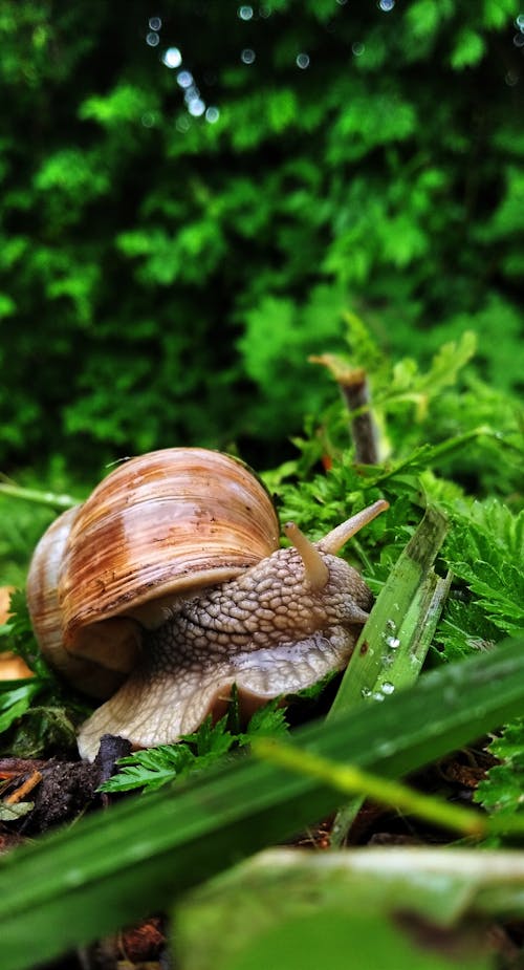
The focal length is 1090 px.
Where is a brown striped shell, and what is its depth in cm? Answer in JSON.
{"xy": [143, 557], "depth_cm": 15.5}
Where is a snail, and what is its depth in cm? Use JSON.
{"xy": [188, 596], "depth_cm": 16.4}
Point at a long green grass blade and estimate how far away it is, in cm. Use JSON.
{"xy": [394, 637], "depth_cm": 14.3}
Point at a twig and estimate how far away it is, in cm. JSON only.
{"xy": [355, 406], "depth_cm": 22.0}
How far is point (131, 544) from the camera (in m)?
0.156
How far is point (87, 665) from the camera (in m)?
0.172
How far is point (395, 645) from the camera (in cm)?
14.2
